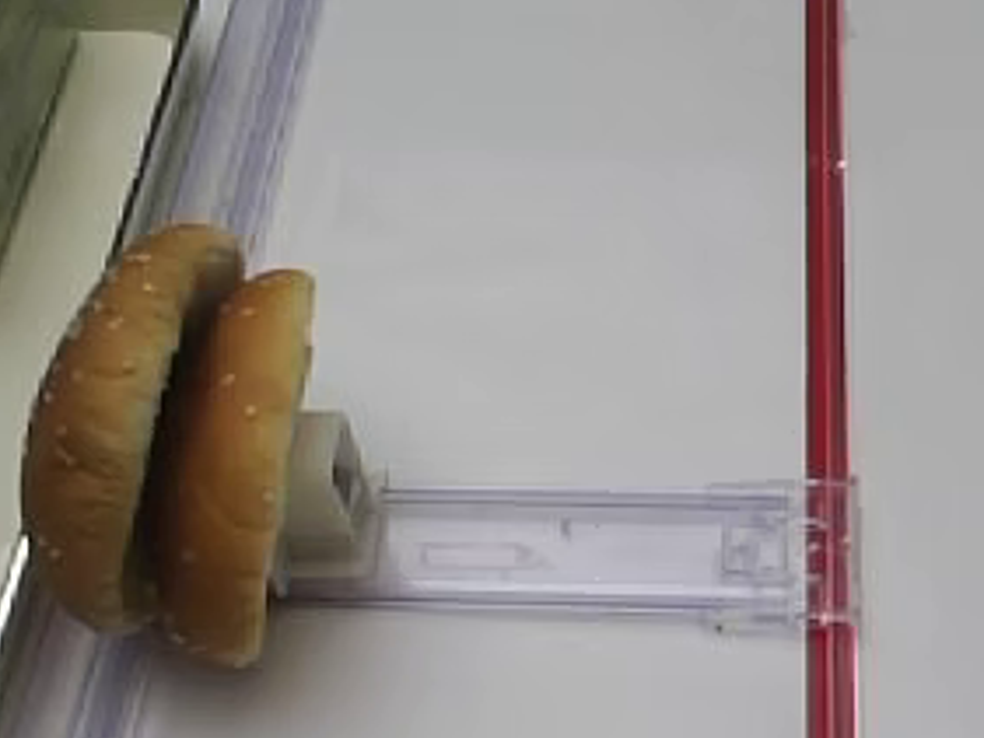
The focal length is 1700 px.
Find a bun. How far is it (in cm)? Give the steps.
Location: (92, 421)
Edge pixels: (67, 611), (166, 228)
Apparent size = sqrt((166 - 67)**2 + (611 - 228)**2) = 396 px
Physical size ~ 8.1 cm
Depth = focal length * physical size / apparent size = 1700 * 8.1 / 396 = 34.8 cm
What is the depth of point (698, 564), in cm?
39.4
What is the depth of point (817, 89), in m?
0.491
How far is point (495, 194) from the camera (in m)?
0.476
